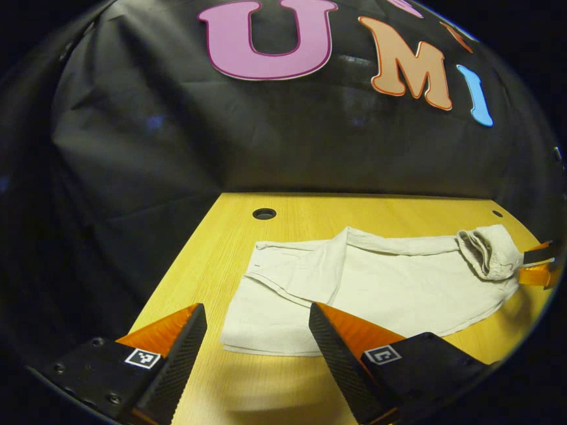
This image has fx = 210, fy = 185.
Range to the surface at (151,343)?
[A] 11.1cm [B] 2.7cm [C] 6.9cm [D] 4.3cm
C
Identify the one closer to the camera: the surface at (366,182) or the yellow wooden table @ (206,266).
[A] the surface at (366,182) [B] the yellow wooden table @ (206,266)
B
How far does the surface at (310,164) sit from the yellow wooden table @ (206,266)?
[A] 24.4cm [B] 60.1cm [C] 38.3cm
C
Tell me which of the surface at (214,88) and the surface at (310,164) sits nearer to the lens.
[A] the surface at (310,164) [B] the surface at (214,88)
B
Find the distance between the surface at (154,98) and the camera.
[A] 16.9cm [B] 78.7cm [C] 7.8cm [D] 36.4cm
D
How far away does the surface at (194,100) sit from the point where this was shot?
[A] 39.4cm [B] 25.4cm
A
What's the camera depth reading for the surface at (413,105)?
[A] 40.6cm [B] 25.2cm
A
